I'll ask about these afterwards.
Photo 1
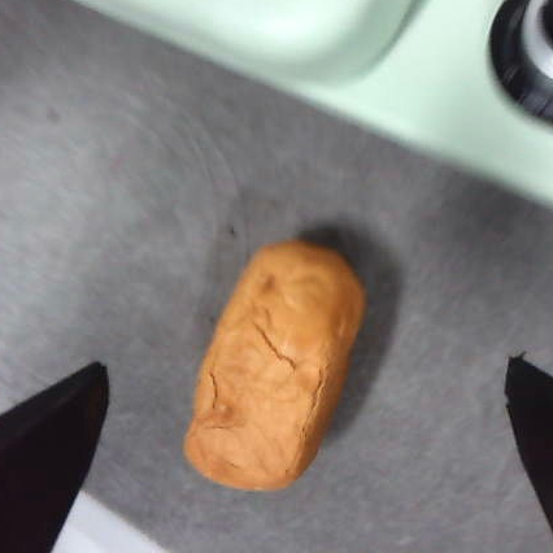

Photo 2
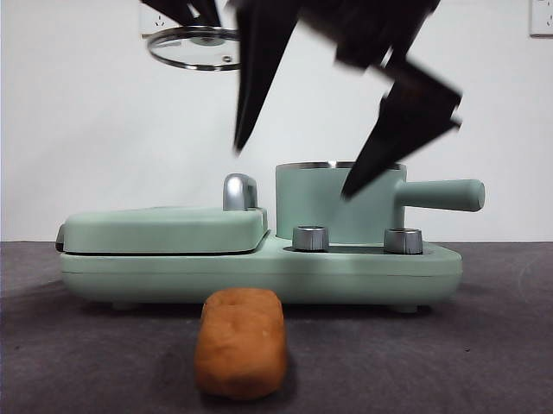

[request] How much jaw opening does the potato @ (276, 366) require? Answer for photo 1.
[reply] 49 mm.
